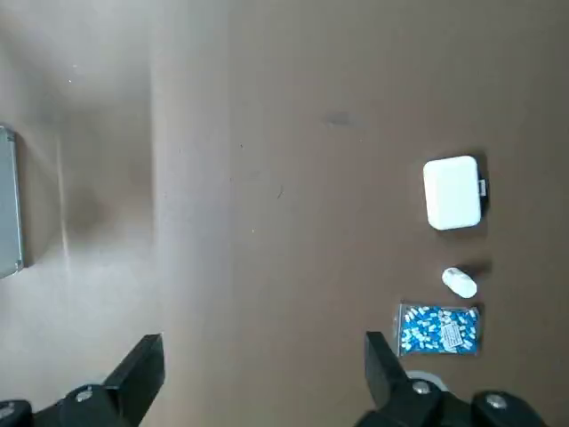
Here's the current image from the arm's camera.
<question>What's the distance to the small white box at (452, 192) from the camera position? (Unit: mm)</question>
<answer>517 mm</answer>
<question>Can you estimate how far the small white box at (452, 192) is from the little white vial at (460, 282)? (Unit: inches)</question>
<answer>5.5 in</answer>
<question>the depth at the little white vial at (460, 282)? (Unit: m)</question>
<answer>0.526 m</answer>
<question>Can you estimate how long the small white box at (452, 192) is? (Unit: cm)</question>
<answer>10.5 cm</answer>
